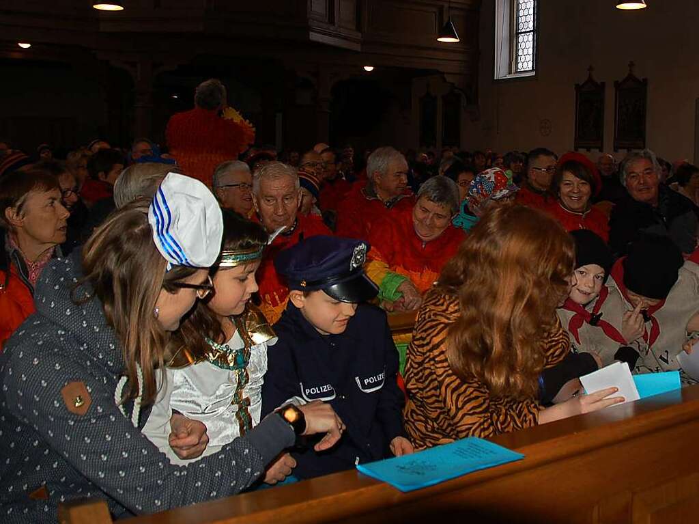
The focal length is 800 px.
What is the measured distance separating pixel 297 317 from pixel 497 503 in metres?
1.12

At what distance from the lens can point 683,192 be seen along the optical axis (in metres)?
8.85

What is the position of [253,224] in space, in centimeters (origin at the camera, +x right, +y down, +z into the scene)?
(-29, -12, 246)

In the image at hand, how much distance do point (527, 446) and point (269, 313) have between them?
2073 millimetres

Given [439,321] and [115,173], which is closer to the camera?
[439,321]

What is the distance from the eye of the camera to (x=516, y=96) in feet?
58.2

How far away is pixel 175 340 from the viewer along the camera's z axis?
242 cm

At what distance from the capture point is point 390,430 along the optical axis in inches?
110

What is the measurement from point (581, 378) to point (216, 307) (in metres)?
1.16

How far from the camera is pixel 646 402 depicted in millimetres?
2217

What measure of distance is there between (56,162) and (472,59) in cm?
1390

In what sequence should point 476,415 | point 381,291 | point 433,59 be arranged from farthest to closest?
point 433,59 > point 381,291 > point 476,415

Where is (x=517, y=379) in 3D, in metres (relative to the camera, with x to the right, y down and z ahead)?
(0.52, 0.37, 2.50)

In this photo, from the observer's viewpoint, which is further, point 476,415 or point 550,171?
point 550,171

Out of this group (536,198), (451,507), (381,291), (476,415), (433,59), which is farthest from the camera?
(433,59)

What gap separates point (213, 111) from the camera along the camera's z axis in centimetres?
589

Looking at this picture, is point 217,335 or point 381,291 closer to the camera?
point 217,335

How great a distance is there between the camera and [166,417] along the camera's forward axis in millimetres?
2391

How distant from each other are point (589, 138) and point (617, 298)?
531 inches

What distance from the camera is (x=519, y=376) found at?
2502 mm

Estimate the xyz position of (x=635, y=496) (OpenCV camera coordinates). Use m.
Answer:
(0.76, 0.62, 2.14)

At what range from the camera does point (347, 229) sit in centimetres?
614

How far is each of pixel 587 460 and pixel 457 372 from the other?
58cm
